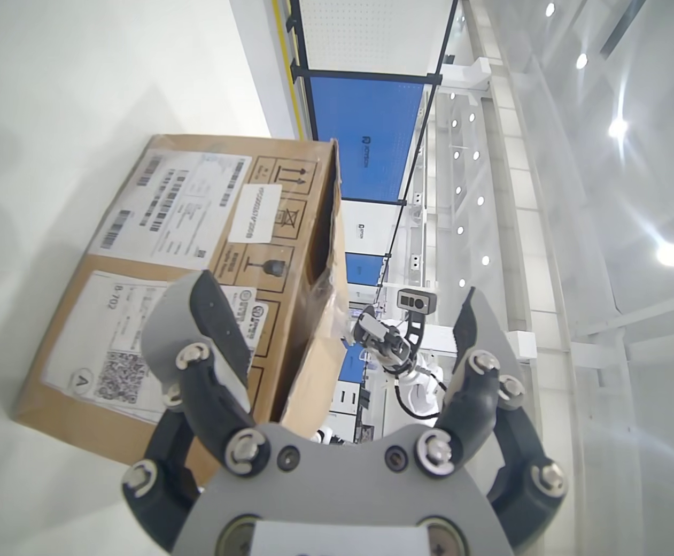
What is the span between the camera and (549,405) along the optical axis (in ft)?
12.96

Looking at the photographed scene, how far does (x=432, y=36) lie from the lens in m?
1.61

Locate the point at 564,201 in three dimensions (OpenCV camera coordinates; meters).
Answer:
(4.070, -1.378, 4.277)

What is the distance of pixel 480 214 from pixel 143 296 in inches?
256.09

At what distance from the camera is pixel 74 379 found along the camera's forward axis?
0.15 m

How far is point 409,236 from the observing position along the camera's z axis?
6385mm

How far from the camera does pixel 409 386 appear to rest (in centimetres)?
45.6

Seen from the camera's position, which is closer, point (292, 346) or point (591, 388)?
point (292, 346)

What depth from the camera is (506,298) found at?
4.82 meters

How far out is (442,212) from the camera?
20.950 ft

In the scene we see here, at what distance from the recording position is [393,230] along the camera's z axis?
11.359 ft

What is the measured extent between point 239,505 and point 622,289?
542.2 cm

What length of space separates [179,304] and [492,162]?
680.1 centimetres

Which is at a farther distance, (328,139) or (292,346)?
(328,139)

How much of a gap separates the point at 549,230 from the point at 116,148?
609.8cm

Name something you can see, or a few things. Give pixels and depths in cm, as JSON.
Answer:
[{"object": "box", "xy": [209, 238], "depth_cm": 17.7}]

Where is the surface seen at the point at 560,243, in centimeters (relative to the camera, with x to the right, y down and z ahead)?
(407.3, -62.9, 438.7)

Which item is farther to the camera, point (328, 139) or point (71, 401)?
point (328, 139)
